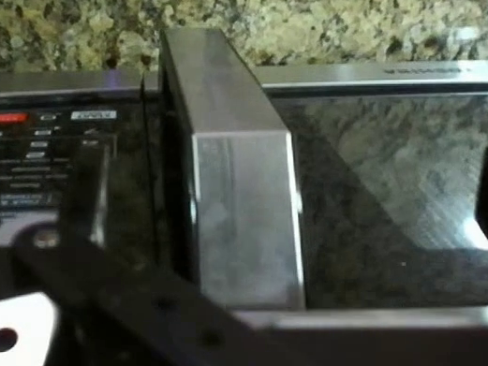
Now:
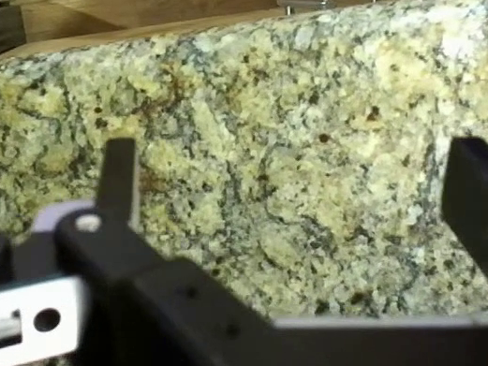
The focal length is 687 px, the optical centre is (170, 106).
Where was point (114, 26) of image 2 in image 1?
out of view
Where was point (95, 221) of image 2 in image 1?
on the gripper
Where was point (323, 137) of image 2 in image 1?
out of view
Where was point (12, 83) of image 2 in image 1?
out of view
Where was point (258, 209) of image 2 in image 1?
out of view
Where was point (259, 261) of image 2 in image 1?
out of view
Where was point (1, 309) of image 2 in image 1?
on the gripper
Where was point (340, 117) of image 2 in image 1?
out of view
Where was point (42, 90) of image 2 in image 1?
out of view
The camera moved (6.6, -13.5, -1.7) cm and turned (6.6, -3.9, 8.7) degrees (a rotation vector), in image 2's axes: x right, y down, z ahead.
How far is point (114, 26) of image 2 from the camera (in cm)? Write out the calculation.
Match in image 1: out of view, so can't triangulate
Estimated depth ≈ 123.2 cm
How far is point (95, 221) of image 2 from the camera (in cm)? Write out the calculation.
Match in image 1: it moves with the camera, so can't triangulate
Estimated depth ≈ 11.9 cm
